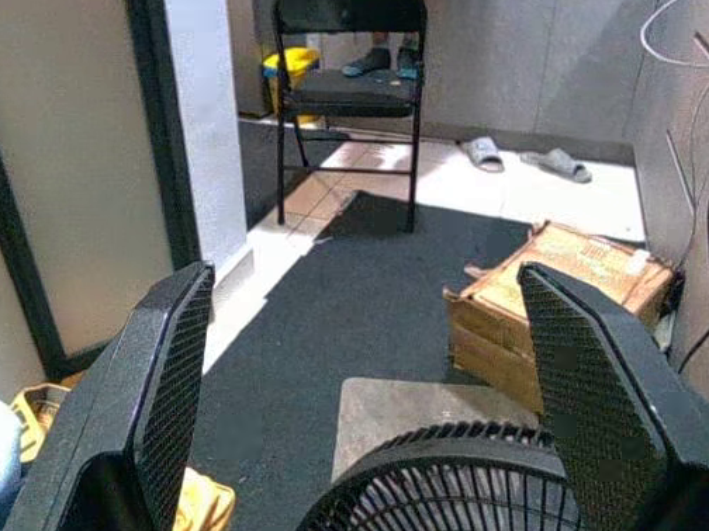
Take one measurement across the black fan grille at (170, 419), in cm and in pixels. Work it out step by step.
Actual size ≈ 3.6 cm
Endpoints: (151, 515), (198, 286)
Apparent size = sqrt((198 - 151)^2 + (515 - 286)^2) = 234 px
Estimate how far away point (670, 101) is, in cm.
139.7
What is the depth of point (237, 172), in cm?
130.4
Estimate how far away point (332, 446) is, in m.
1.004
